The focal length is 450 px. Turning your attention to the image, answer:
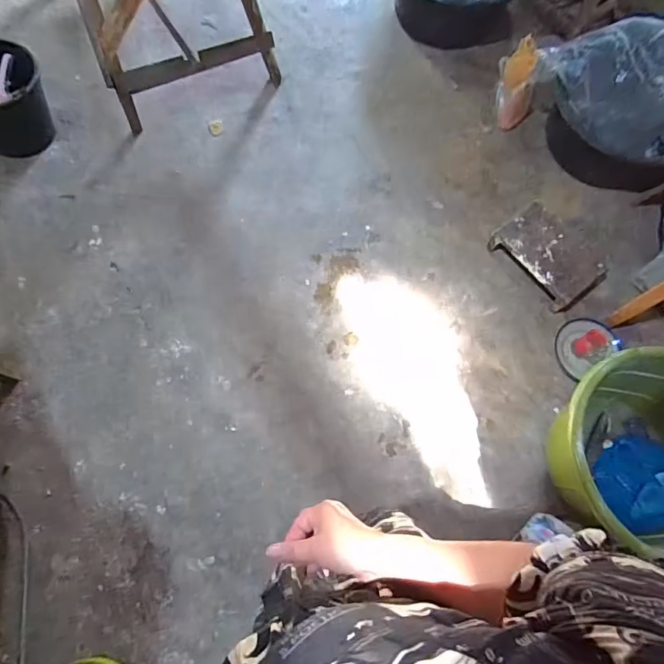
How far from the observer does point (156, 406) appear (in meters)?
1.28

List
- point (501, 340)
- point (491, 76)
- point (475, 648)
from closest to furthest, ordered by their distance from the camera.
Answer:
1. point (475, 648)
2. point (501, 340)
3. point (491, 76)

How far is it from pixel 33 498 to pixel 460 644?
1.34 metres

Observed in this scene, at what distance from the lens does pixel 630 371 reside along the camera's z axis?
116.8 cm

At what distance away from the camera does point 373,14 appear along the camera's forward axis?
1810mm

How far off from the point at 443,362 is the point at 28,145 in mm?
1598

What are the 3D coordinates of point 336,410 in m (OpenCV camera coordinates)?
(0.012, 0.226, 1.281)

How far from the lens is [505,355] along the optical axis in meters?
1.38

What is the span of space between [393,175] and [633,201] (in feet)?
2.80

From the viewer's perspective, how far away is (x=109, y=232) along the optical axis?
57.99 inches

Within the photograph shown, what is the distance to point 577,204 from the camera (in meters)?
1.53

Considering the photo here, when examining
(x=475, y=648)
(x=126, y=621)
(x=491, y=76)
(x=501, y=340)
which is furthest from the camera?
(x=491, y=76)

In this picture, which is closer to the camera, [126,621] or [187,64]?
[126,621]

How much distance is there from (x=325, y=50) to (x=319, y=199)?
2.196 ft

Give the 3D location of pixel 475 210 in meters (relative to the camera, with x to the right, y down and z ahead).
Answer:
(0.502, -0.425, 1.555)

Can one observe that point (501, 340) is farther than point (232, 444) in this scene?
Yes

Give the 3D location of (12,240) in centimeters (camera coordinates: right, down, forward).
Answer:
(-103.5, -29.7, 144.5)

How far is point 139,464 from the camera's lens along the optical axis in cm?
123.3

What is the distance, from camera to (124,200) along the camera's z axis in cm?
152.8

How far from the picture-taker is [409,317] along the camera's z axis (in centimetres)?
141.3

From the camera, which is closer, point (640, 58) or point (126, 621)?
point (126, 621)

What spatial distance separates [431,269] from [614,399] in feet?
2.12

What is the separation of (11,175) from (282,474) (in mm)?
1392
